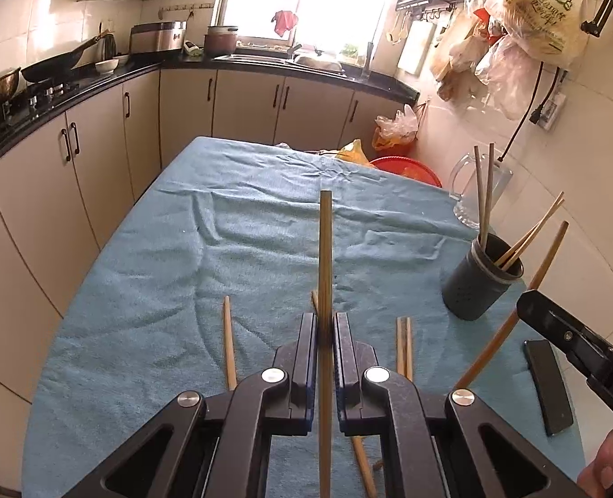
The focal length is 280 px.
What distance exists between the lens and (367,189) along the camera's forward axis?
520 millimetres

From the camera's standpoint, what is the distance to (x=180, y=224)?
347mm

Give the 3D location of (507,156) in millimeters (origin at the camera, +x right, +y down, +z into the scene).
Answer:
(579, -274, 611)

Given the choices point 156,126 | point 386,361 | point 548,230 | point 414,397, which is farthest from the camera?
point 156,126

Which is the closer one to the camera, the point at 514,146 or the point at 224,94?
the point at 514,146

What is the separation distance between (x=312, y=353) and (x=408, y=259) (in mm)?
333

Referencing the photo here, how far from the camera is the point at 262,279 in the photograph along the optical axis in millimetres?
311

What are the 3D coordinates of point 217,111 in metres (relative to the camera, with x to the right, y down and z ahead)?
(-0.503, -0.756, 1.330)

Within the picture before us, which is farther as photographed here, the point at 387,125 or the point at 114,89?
the point at 387,125

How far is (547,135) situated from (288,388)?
0.787 meters

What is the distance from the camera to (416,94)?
124.3 cm

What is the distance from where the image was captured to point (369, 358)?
8.8 centimetres

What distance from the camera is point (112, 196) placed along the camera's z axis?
3.503 ft

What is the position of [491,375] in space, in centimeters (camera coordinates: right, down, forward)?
(23.3, 16.2, 26.4)

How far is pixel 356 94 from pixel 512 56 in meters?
0.912

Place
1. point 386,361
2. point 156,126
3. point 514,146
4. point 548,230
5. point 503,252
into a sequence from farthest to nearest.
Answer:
1. point 156,126
2. point 514,146
3. point 548,230
4. point 503,252
5. point 386,361

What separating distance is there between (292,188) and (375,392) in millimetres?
421

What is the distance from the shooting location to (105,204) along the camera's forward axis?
102.6 cm

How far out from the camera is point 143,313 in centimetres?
24.2

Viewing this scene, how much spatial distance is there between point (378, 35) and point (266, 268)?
73.47 inches

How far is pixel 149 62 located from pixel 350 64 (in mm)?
1305

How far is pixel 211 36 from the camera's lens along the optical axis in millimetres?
1275

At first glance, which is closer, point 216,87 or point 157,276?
point 157,276
